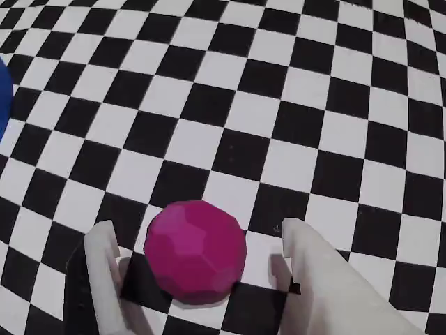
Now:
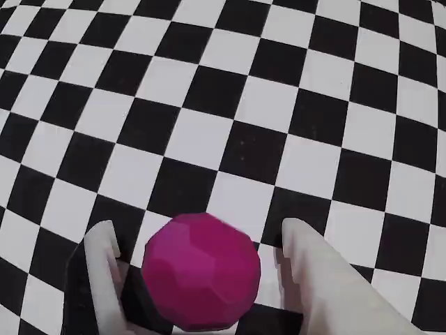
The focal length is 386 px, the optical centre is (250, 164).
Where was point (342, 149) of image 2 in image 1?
[319, 150]
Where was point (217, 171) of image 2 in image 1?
[209, 170]
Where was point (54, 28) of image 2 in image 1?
[64, 50]
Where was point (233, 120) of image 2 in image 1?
[223, 128]
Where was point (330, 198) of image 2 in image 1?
[308, 192]
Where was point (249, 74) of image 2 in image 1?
[238, 89]
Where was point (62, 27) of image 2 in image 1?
[71, 49]
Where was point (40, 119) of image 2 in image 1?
[54, 129]
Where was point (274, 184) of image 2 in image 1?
[259, 181]
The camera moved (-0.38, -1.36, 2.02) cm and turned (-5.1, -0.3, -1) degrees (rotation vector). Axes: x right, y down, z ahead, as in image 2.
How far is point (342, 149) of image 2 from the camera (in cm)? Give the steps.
In image 1: (319, 150)
Lens distortion: small
With the camera's turn undone = (319, 150) rotated by (5.1, 0.3, 1) degrees = (322, 117)
Disparity in y = 117 - 149 = -32 px
Pixels from centre = 117 - 164 = -47 px
Depth = (focal length × move down - pixels from centre × move ahead) / disparity = (386 × (-1.36) - (-47) × 2.02) / (-32) = (-524.96 - (-94.94)) / (-32) = -430.02 / (-32) = 13.4 cm
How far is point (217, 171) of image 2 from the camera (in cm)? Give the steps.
In image 1: (209, 170)
Lens distortion: small
With the camera's turn undone = (209, 170) rotated by (5.1, 0.3, 1) degrees = (211, 135)
Disparity in y = 135 - 171 = -36 px
Pixels from centre = 135 - 164 = -29 px
Depth = (focal length × move down - pixels from centre × move ahead) / disparity = (386 × (-1.36) - (-29) × 2.02) / (-36) = (-524.96 - (-58.58)) / (-36) = -466.38 / (-36) = 13.0 cm
